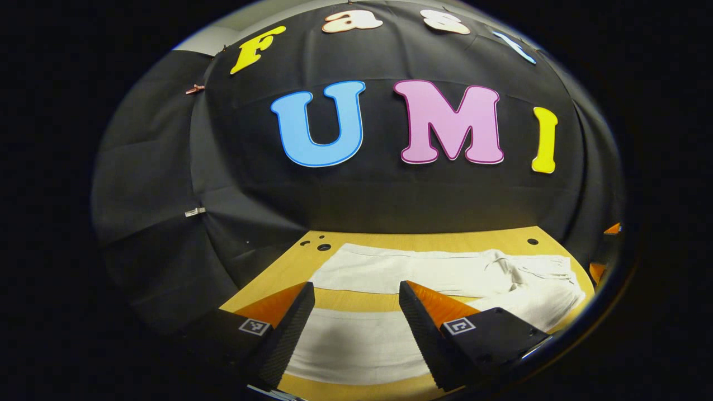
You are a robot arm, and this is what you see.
[request] What's the straight distance from the bench located at <384, 241> over to the spot at <319, 182>?
A: 621 mm
B: 348 mm
C: 1107 mm
[reply] B
[request] If I drew a straight line from the spot at <402, 156> to the spot at <439, 233>, how long would it be?
A: 375 mm
B: 186 mm
[reply] A
[request] Would you say the bench located at <384, 241> lies more than 300 mm from where the camera is?
A: Yes
B: No
[reply] A
[request] How far away does the spot at <453, 151> sit from the point where this was shot?
A: 736 mm
B: 480 mm
C: 1127 mm
[reply] B
